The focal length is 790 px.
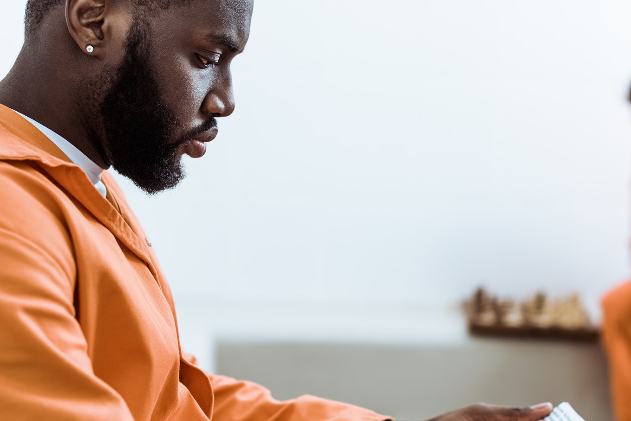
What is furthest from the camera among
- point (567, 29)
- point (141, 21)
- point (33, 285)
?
point (567, 29)

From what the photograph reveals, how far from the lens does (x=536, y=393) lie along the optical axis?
8.74 feet

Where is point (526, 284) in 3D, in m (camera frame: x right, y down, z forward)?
(0.84, 0.29, 3.10)

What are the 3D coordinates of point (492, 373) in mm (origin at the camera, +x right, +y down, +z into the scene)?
(604, 557, 2658)

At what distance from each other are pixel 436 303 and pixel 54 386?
99.1 inches

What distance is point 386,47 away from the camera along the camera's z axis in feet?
9.70

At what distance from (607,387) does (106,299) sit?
2262 mm

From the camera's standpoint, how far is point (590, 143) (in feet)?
9.87

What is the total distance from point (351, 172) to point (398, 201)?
0.21 meters

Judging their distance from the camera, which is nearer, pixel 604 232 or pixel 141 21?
pixel 141 21

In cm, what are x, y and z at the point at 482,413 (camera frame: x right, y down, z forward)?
(24, 30, 114)

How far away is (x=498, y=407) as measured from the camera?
45.3 inches

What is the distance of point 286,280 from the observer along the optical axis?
310 cm

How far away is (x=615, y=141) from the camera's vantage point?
301 centimetres

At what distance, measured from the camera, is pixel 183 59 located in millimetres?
953

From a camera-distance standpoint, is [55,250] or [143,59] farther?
[143,59]

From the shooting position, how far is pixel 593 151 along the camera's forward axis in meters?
3.01

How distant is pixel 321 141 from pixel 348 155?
0.38 feet

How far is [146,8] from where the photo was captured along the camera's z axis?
94 centimetres

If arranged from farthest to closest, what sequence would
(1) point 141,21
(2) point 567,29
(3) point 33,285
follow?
(2) point 567,29 → (1) point 141,21 → (3) point 33,285

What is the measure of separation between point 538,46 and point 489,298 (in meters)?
0.96

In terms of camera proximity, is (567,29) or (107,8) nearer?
(107,8)

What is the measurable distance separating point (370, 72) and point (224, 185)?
694 millimetres
